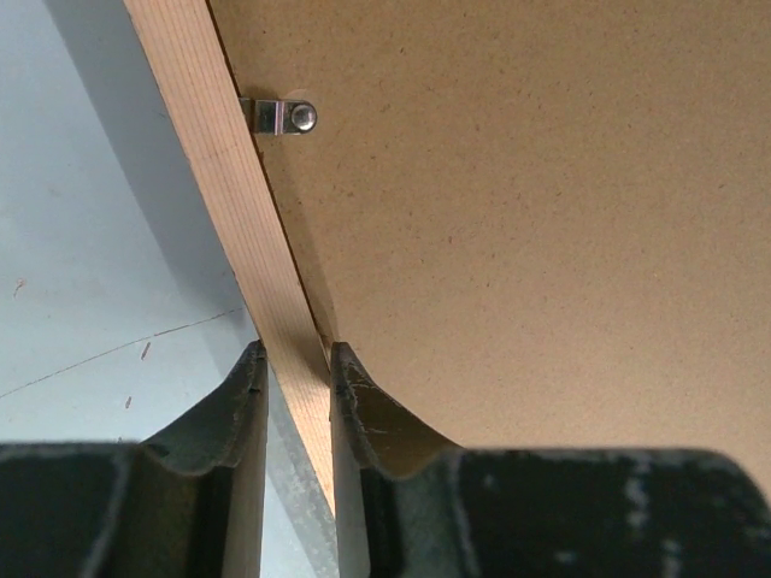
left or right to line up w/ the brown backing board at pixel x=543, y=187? right
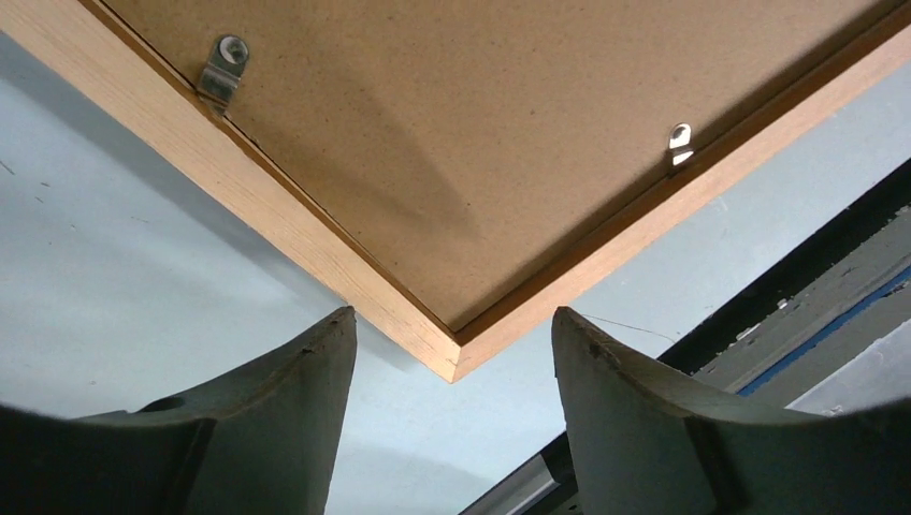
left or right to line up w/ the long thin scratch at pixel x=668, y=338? right
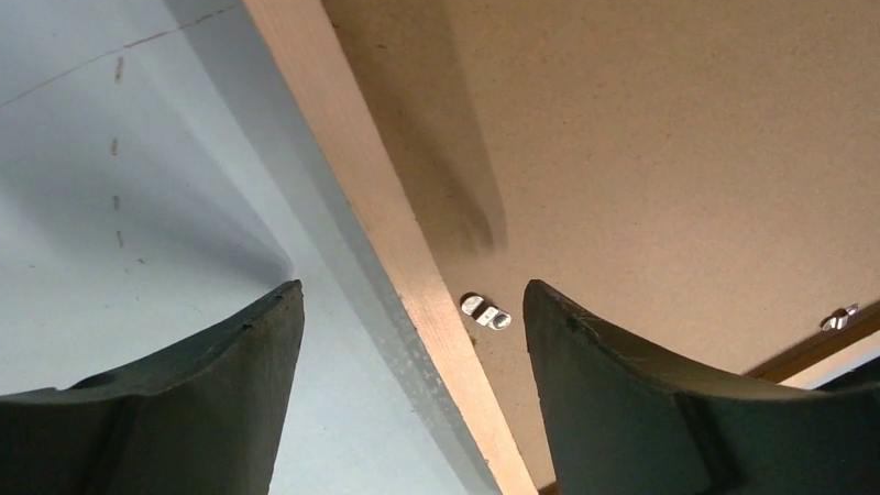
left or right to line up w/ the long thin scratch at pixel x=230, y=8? left
